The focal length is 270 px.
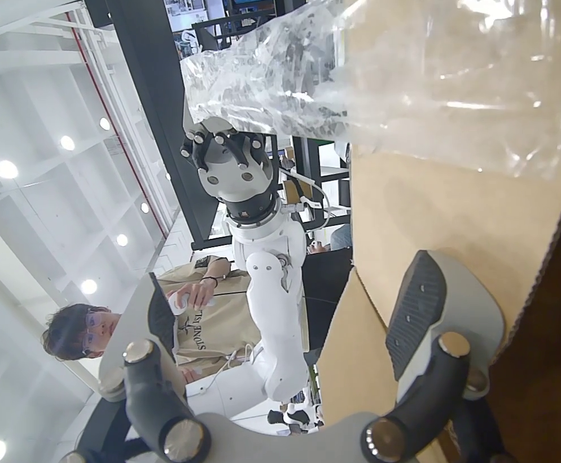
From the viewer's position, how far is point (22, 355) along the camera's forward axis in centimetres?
303.0

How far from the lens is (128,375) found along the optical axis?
7.1 cm

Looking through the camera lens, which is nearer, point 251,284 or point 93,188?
point 251,284

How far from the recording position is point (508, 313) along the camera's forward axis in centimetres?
7.0

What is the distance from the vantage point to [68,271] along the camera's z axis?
365.4cm

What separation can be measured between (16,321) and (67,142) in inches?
94.82

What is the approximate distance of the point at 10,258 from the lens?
2.878 metres

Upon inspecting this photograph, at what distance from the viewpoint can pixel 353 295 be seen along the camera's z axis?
19.4 cm

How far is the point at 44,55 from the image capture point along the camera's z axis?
11.714 feet

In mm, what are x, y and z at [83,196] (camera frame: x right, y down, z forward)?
(-2864, -495, 4098)

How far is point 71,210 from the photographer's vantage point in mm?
3865

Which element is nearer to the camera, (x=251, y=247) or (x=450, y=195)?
(x=450, y=195)

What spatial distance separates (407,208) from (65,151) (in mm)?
4947

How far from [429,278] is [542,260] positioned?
3.2 cm

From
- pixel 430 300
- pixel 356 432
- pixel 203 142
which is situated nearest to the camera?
pixel 356 432

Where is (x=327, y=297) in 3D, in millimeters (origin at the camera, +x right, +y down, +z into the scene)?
(142, 210, 826)

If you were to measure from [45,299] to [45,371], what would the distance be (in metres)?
0.929
